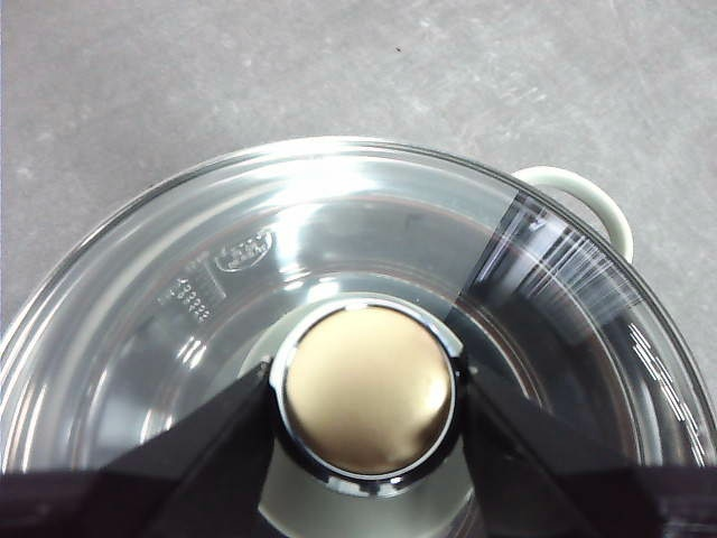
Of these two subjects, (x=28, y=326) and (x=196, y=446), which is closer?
(x=196, y=446)

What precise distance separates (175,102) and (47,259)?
148 millimetres

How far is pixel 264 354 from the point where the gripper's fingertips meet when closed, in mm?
28

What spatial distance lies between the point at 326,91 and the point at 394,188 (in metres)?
0.216

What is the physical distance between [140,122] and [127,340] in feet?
0.804

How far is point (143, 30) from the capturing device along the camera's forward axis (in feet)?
1.375

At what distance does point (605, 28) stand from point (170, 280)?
0.441m

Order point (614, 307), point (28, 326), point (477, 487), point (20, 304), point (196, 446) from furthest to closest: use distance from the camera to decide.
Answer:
point (20, 304)
point (614, 307)
point (28, 326)
point (477, 487)
point (196, 446)

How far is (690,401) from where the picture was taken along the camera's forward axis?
0.611 feet

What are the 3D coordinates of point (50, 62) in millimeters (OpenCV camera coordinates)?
(-249, -164, 402)

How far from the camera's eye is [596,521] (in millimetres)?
64

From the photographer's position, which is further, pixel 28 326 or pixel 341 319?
pixel 28 326

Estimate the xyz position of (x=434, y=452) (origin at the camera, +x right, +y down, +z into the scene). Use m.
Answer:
(0.014, 0.037, 0.104)

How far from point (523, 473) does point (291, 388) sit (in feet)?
0.159

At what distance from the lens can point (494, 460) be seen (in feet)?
0.317

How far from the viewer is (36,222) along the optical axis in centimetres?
35.1

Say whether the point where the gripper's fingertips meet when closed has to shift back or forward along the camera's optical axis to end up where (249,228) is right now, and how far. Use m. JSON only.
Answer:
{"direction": "forward", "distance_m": 0.084}

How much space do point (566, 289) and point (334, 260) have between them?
102 mm

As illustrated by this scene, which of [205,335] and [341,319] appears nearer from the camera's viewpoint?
[341,319]

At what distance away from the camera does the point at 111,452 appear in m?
0.193

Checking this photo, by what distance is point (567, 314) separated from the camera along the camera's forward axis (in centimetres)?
21.7

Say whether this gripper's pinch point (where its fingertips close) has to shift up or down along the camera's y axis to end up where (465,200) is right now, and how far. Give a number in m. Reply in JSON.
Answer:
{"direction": "up", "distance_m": 0.058}

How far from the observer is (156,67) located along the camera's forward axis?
40.5 centimetres

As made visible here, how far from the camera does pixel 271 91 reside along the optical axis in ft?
1.324

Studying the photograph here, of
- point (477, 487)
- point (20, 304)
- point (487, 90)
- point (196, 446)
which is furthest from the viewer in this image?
point (487, 90)

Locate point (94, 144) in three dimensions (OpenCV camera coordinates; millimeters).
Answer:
(-200, -92, 375)

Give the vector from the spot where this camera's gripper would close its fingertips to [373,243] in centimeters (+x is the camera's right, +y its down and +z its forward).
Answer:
(0.3, -3.9, 10.2)
